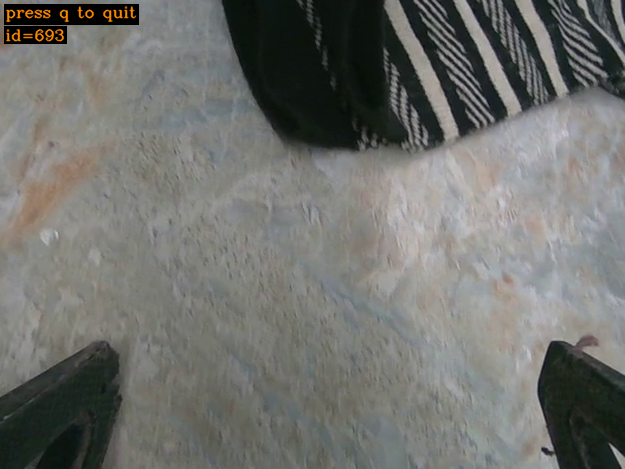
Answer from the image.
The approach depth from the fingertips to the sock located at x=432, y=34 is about 12 centimetres.
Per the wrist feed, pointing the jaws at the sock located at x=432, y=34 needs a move up.
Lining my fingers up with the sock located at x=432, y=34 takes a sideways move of 4 centimetres to the right.
